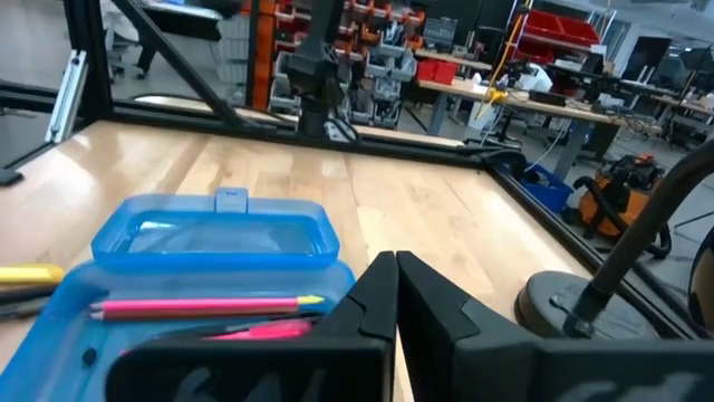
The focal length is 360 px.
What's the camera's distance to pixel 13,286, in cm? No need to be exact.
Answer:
28 cm, roughly.
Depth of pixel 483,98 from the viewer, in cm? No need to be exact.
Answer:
Its depth is about 201 cm.
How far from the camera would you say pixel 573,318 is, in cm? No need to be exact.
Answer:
It's roughly 33 cm from the lens.
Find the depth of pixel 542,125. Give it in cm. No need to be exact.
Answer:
I'd estimate 358 cm.
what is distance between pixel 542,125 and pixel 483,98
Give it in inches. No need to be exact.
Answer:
Close to 76 in.
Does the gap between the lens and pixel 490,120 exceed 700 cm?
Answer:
Nope.
